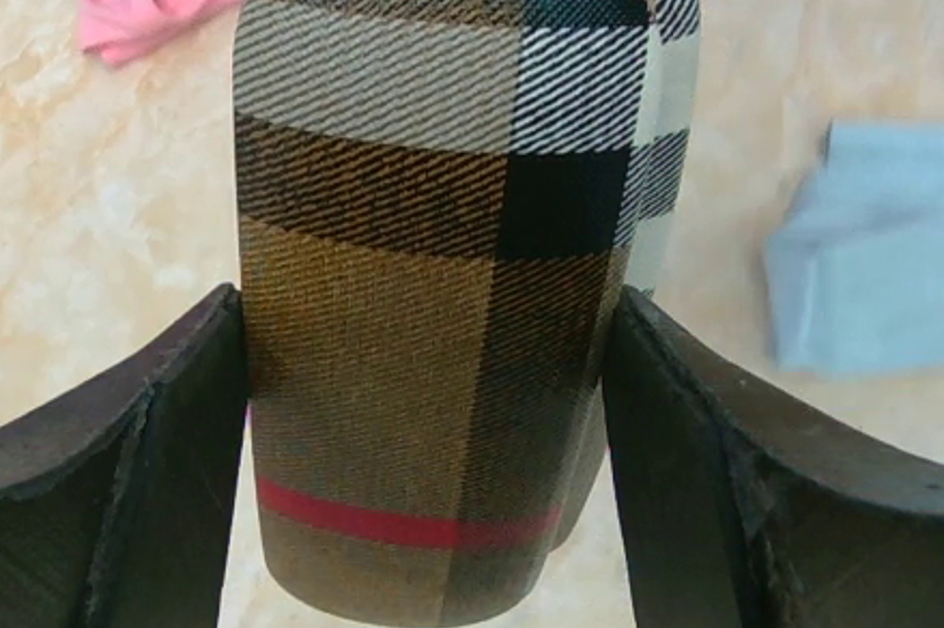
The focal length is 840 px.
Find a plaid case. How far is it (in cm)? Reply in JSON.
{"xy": [450, 91], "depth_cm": 10.8}
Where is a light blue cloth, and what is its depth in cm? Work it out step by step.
Location: (923, 222)
Endpoints: (934, 127), (934, 364)
Size in the image = 364 - 127 = 237 px
Physical size: about 9.1 cm
Depth = focal length * physical size / size in the image = 840 * 9.1 / 237 = 32.3 cm
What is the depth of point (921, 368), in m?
0.299
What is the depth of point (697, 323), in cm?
33.2
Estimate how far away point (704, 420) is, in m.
0.092
